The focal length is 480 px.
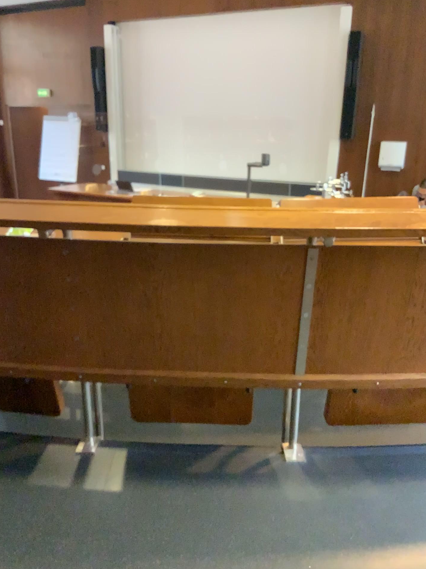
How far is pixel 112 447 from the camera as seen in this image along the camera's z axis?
5.01 ft

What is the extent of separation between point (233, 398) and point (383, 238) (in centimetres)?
75

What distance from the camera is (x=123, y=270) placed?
4.33ft

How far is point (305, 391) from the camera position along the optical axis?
205 cm

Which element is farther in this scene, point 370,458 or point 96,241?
point 370,458

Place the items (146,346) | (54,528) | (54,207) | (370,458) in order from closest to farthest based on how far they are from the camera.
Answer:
(54,207), (54,528), (146,346), (370,458)

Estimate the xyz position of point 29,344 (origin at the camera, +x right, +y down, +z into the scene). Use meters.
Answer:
(-0.55, 0.18, 1.45)

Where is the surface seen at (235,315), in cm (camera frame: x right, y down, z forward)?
(6, 9, 136)

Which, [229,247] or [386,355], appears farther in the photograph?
[386,355]

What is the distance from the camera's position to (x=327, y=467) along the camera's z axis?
4.79 ft

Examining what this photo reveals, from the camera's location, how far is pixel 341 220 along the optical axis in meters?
1.14

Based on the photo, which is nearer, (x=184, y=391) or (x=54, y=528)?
(x=54, y=528)

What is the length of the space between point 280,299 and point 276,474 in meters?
0.53

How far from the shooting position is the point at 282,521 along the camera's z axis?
1.27 m

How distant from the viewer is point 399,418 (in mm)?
1758

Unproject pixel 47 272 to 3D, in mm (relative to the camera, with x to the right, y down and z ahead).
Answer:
(-459, -34, 1340)

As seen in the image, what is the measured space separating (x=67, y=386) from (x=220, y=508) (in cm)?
106

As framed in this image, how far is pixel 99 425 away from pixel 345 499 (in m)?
0.95

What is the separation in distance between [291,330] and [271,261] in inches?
8.8

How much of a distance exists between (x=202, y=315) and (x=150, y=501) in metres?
0.52

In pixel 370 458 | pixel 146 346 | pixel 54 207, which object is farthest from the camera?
pixel 370 458

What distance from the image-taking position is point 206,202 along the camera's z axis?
122 centimetres

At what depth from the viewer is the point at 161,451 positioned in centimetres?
152
